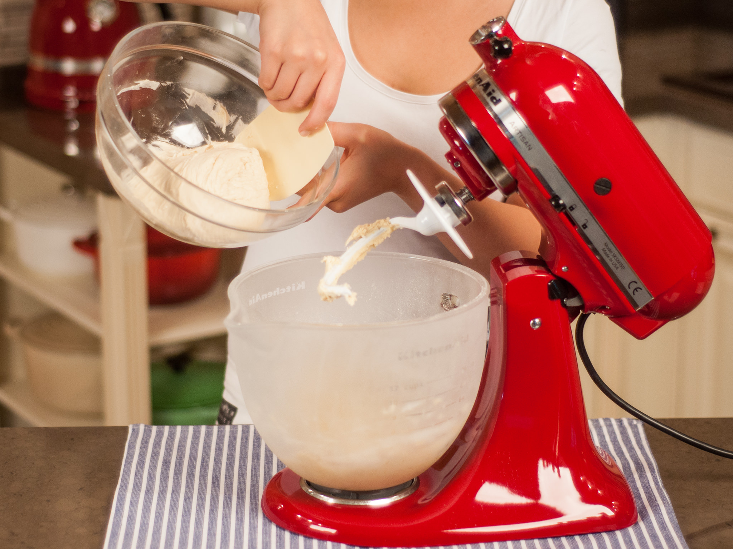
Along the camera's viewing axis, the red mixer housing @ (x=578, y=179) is 106 cm out.
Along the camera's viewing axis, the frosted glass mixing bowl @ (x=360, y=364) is 104 cm out.
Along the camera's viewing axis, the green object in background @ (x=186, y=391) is 227 cm out.
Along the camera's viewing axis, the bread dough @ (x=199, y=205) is 105 cm out.
